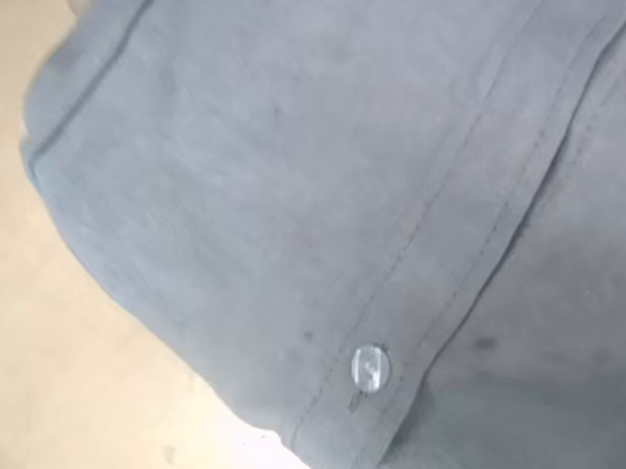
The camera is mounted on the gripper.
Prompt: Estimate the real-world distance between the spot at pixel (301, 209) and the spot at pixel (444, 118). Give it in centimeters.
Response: ~4.9 cm

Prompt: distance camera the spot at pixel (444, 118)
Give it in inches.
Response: Depth: 6.4 in.

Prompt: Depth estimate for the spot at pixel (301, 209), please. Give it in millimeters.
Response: About 184 mm from the camera.

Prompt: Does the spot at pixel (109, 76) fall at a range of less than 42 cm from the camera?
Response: Yes

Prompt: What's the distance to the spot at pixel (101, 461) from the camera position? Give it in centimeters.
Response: Close to 23.5 cm.

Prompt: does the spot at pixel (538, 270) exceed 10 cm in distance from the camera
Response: Yes

